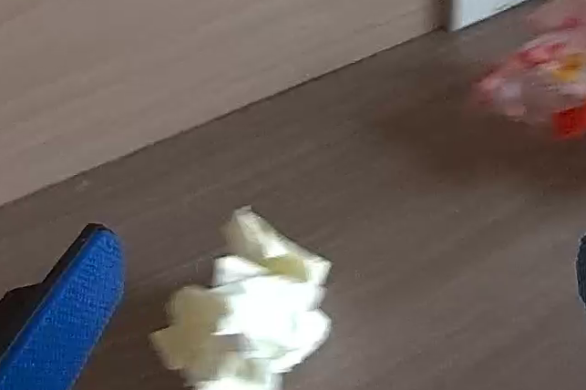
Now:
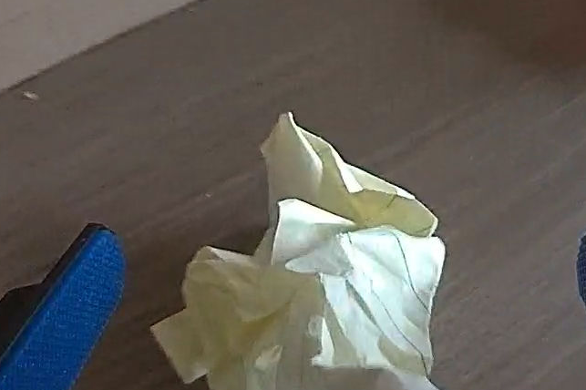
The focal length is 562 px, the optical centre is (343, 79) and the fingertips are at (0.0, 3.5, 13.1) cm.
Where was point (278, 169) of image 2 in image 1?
[233, 241]
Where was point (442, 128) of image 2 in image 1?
[363, 218]
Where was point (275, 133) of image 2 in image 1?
[235, 217]
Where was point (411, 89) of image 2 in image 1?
[347, 189]
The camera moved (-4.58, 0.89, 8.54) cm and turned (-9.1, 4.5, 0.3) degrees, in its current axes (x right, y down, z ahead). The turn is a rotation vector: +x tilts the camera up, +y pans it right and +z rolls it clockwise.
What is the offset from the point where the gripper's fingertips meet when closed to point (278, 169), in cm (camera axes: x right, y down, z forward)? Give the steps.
Match in image 1: (233, 241)
Lens distortion: small
With the camera's turn undone = (233, 241) rotated by (9.1, -4.5, -0.3) degrees = (191, 150)
Shift in x = 191 - 278 = -87 px
Pixels from centre = 191 - 343 = -152 px
Depth = (focal length * move right - pixels from centre * move ahead) / shift = (562 * (-4.58) - (-152) * 8.54) / (-87) = (-2573.96 - (-1298.08)) / (-87) = -1275.88 / (-87) = 14.7 cm
Right of the camera = (x - centre x) * depth / focal length = (278 - 343) * 14.7 / 562 = -1.7 cm
Down from the camera = (y - centre y) * depth / focal length = (169 - 79) * 14.7 / 562 = 2.4 cm
From the fingertips = (right, down, depth) - fingertips = (-1.7, 2.4, 14.7) - (0.0, 3.5, 13.1) = (-1.7, -1.1, 1.6) cm
If I closed now, would that point be between the fingertips? no
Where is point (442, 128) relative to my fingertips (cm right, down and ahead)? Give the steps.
Match in image 1: (363, 218)
Lens distortion: small
With the camera's turn undone = (363, 218) rotated by (9.1, -4.5, -0.3) degrees = (319, 126)
Shift in x = 319 - 442 = -123 px
Pixels from centre = 319 - 343 = -24 px
Depth = (focal length * move right - pixels from centre * move ahead) / shift = (562 * (-4.58) - (-24) * 8.54) / (-123) = (-2573.96 - (-204.96)) / (-123) = -2369 / (-123) = 19.3 cm
Right of the camera = (x - centre x) * depth / focal length = (442 - 343) * 19.3 / 562 = 3.4 cm
Down from the camera = (y - centre y) * depth / focal length = (128 - 79) * 19.3 / 562 = 1.7 cm
From the fingertips = (right, down, depth) - fingertips = (3.4, 1.7, 19.3) - (0.0, 3.5, 13.1) = (3.4, -1.8, 6.2) cm
If I closed now, would that point be between the fingertips? no
